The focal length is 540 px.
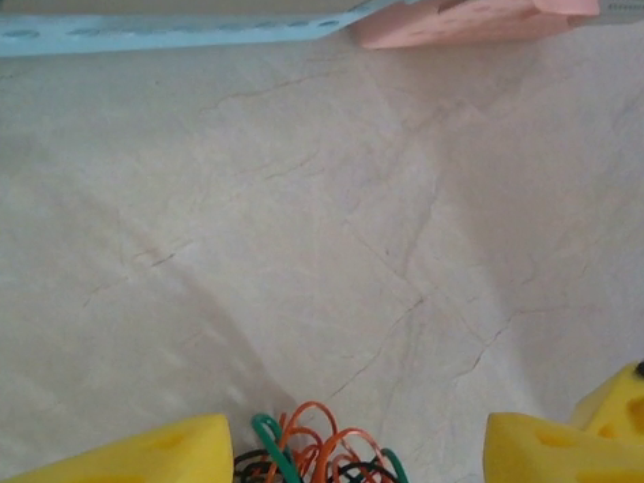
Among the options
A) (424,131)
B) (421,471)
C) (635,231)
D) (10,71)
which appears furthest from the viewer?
(635,231)

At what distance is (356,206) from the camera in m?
0.228

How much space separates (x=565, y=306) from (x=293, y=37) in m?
0.248

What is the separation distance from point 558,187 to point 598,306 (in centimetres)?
9.5

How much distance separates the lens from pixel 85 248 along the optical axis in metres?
0.159

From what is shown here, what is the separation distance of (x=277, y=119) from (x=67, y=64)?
74 millimetres

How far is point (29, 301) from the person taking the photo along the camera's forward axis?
0.490ft

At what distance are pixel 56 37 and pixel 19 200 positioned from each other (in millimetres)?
45

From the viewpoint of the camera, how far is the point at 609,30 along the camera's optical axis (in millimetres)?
421

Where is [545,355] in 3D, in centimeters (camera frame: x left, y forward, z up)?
(-13.6, 31.7, -7.0)

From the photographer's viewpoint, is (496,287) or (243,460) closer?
(243,460)

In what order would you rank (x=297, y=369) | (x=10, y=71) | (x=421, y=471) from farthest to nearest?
(x=421, y=471), (x=297, y=369), (x=10, y=71)

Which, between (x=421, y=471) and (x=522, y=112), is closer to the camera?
(x=421, y=471)

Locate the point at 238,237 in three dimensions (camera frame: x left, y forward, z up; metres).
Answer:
(0.029, 0.192, 0.001)

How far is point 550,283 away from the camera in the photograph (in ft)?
1.073

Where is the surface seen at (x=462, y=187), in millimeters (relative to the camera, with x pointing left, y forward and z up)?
(-74, 277, 29)

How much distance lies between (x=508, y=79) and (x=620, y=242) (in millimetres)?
176

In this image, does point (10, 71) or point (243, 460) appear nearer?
point (10, 71)

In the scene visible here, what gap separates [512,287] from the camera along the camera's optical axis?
0.299m

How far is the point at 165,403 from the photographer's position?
0.560 ft

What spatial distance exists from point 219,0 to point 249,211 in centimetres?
9.9

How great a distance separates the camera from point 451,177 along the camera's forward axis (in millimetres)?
272

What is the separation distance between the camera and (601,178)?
1.270 ft
